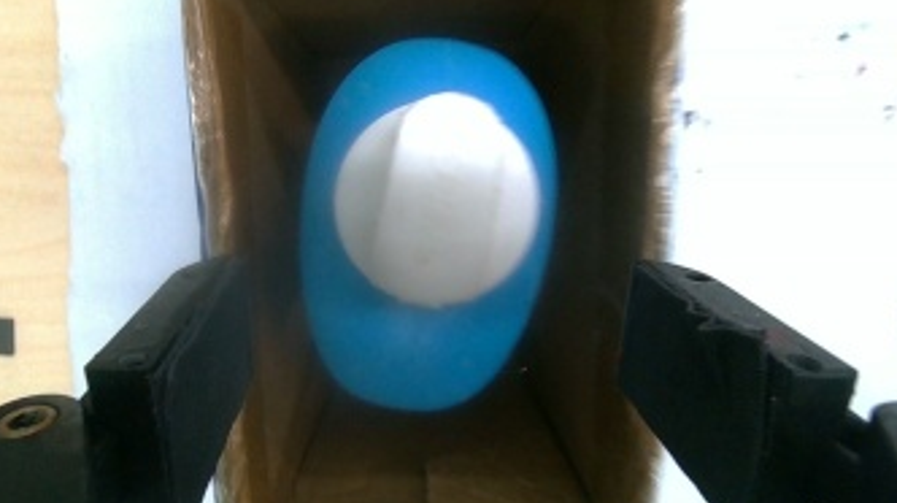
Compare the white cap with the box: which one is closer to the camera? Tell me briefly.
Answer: Pretty sure it's the white cap.
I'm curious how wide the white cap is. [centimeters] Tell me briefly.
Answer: Just about 3.1 cm.
